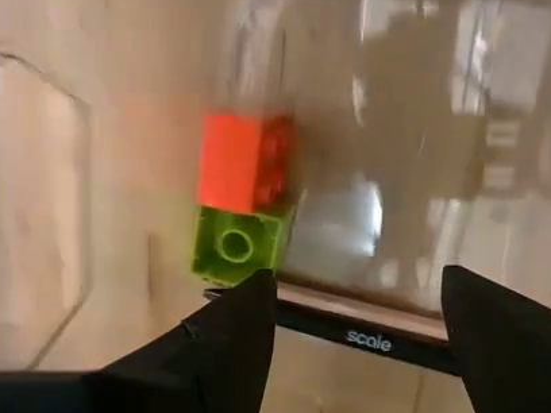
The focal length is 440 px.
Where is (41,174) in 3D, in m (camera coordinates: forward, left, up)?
(0.208, 0.104, 0.014)

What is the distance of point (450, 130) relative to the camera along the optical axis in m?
0.158

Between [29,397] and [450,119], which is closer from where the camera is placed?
[29,397]

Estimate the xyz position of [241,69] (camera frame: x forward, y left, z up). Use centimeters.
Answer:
(17.2, 1.3, 5.3)

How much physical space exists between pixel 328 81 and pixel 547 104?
0.262 ft

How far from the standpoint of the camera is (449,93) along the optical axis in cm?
15.5

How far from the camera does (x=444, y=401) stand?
0.191m

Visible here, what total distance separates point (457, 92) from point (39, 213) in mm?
191

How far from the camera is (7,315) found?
238mm

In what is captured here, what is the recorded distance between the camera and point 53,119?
19.8 centimetres

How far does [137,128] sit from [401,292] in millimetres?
131

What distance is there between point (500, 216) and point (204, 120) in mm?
124

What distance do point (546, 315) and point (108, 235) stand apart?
0.185m

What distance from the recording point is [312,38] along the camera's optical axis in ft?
0.530

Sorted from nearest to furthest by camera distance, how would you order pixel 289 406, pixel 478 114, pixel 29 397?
pixel 29 397 → pixel 478 114 → pixel 289 406

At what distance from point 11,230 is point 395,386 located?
195mm

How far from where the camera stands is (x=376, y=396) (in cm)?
19.9

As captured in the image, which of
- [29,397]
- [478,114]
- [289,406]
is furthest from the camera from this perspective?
[289,406]

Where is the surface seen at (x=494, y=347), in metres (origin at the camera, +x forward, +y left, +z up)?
(0.074, -0.039, -0.025)

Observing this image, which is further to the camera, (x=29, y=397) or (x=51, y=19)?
(x=51, y=19)

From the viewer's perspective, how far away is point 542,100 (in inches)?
5.79

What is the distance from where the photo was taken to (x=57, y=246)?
0.715ft
